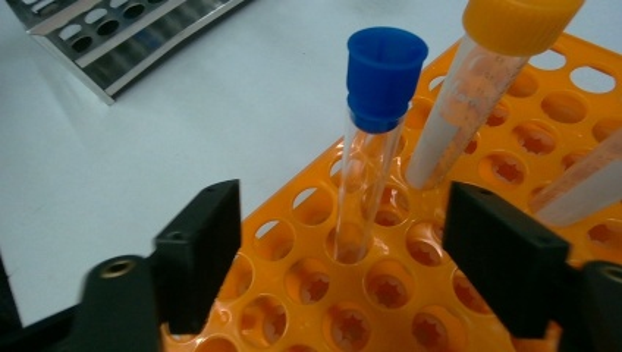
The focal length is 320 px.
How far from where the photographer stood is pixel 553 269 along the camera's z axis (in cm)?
6.0

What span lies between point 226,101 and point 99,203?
115mm

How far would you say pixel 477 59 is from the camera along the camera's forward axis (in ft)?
0.250

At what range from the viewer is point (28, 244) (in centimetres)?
21.5

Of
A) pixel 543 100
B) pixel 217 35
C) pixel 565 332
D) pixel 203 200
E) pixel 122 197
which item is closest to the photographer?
pixel 565 332

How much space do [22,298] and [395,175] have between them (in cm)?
23.5

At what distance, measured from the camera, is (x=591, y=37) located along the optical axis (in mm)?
214

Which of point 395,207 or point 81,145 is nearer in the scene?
point 395,207

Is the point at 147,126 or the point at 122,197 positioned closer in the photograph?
the point at 122,197

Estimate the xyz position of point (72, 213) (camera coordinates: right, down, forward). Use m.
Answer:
(-0.166, 0.025, 0.221)

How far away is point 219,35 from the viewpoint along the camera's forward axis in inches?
11.22

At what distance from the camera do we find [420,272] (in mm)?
119

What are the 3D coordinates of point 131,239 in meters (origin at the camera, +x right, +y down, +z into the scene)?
(-0.114, 0.040, 0.203)

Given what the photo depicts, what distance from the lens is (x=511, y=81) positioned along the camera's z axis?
7.9cm

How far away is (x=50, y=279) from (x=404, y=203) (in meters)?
0.220

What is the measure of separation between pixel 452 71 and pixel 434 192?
0.193ft

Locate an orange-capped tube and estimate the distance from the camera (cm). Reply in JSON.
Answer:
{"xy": [477, 88], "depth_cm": 8.3}

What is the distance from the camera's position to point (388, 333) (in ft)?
0.365
